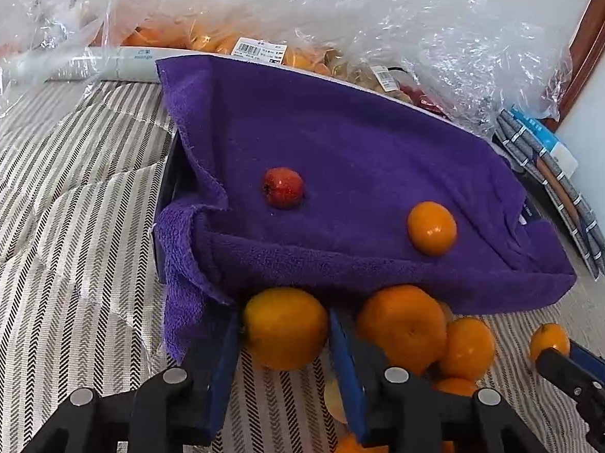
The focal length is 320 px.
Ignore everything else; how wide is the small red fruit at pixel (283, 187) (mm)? 24 mm
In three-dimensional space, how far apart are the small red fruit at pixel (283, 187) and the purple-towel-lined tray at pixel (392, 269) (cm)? 7.4 cm
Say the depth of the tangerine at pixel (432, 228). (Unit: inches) 7.0 in
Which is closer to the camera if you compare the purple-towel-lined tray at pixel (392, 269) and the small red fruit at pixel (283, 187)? The purple-towel-lined tray
